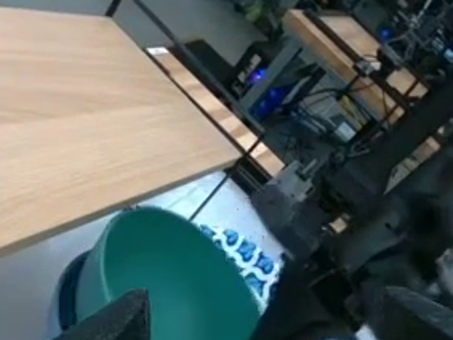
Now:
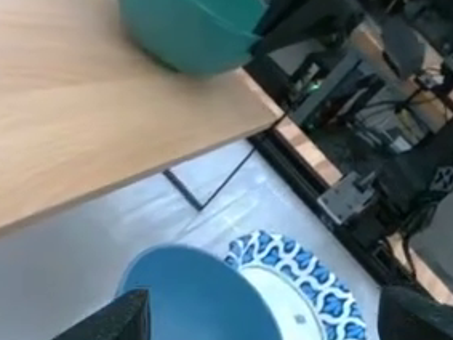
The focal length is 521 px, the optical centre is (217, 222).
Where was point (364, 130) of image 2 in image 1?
[308, 118]
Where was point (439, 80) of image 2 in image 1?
[376, 66]
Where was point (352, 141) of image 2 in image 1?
[297, 129]
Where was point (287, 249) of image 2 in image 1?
[230, 242]
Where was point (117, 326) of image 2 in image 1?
on the gripper
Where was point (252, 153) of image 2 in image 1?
hidden
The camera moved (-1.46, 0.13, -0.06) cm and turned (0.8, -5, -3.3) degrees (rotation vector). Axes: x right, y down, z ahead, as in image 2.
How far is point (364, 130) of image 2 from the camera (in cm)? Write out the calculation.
Match in image 1: (308, 118)
Lens distortion: small
Without the rotation = (308, 118) rotated by (-0.8, 5, 3.3) degrees = (361, 130)
Parallax in x = 361 − 364 = -3 px, too small to triangulate
Estimated depth ≈ 322.9 cm
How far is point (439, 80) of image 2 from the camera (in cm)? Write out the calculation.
Match in image 1: (376, 66)
Lens distortion: small
Without the rotation = (376, 66) rotated by (-0.8, 5, 3.3) degrees = (435, 80)
Parallax in x = 435 − 439 = -4 px, too small to triangulate
Estimated depth ≈ 212.3 cm
